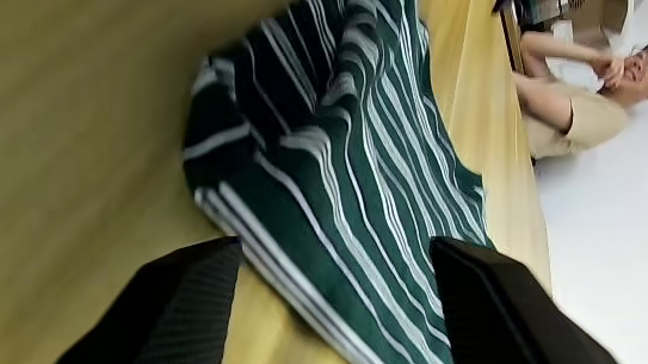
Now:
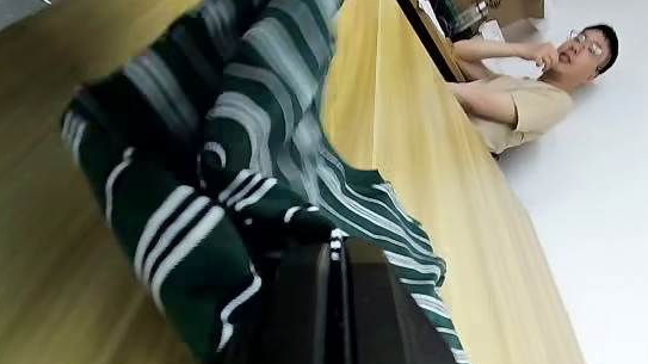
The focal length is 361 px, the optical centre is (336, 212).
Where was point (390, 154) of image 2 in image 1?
[462, 121]
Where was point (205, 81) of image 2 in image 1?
moved
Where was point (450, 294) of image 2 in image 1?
hidden
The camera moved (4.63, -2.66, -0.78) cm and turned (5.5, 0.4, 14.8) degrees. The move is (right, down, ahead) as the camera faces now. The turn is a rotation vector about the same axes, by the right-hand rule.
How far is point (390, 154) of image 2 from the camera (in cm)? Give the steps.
Same point in image 1: (462, 121)
Lens distortion: small
With the camera's turn undone = (462, 121) rotated by (-5.5, -0.4, -14.8) degrees = (434, 129)
Disparity in x = 434 − 390 = 44 px
Pixels from centre = 434 − 336 = 98 px
Depth = (focal length × move right − pixels from centre × move ahead) / disparity = (361 × 4.63 − 98 × (-0.78)) / 44 = (1671.43 − (-76.44)) / 44 = 1747.87 / 44 = 39.7 cm
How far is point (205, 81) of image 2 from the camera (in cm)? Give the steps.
Same point in image 1: it moved, so can't triangulate
Depth ≈ 12.2 cm
